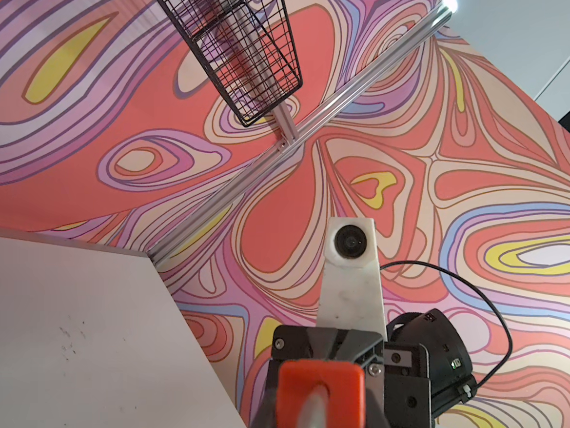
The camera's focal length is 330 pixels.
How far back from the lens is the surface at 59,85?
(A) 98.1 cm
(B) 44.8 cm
(B)

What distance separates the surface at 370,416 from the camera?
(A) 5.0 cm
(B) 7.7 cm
(B)

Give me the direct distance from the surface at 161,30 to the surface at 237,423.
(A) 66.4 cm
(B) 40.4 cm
(A)

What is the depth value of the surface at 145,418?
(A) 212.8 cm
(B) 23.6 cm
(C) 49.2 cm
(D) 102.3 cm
(C)

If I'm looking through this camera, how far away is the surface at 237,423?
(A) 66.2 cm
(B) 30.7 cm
(A)

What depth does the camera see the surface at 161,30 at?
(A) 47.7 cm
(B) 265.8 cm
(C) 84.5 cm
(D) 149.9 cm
(A)

